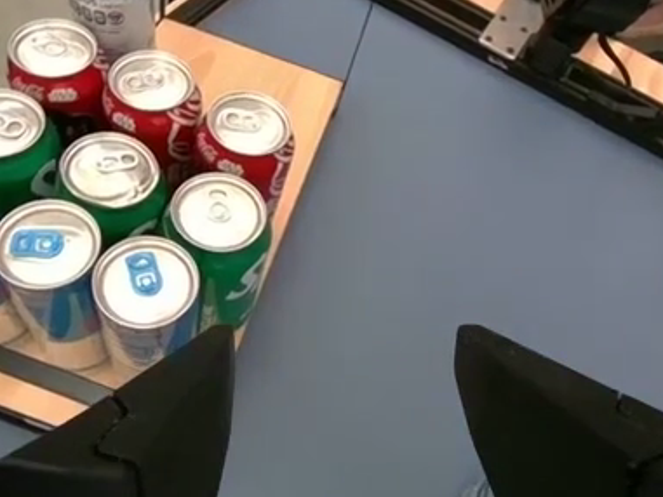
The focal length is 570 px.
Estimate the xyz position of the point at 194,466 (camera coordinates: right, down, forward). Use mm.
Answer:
(-19, 30, 77)

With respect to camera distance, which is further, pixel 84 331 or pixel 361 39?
pixel 361 39

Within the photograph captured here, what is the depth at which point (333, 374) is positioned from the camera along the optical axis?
0.468 metres

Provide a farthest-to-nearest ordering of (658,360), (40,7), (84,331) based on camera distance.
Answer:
(40,7) → (658,360) → (84,331)

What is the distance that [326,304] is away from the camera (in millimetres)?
500

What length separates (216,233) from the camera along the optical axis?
31.4cm

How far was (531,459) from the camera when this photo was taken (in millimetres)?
81

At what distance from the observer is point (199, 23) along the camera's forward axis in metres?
0.637

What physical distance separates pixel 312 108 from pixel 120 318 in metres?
0.342

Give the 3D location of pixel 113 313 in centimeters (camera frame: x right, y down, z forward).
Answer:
(-10.4, 3.1, 26.3)

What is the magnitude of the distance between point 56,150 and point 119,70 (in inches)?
2.64

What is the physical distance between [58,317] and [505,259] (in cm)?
43.1

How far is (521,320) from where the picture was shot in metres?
0.544

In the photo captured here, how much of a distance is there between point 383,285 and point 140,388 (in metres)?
0.455

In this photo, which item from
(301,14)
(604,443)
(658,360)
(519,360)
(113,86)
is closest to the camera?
(604,443)

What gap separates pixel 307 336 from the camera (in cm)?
47.9

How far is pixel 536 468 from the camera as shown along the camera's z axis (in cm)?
8.0

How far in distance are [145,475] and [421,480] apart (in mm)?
423

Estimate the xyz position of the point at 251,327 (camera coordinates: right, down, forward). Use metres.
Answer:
(-0.068, 0.067, 0.471)

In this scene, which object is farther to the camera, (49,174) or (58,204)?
(49,174)

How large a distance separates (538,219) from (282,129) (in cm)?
35.8

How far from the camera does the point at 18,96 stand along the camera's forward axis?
0.323m
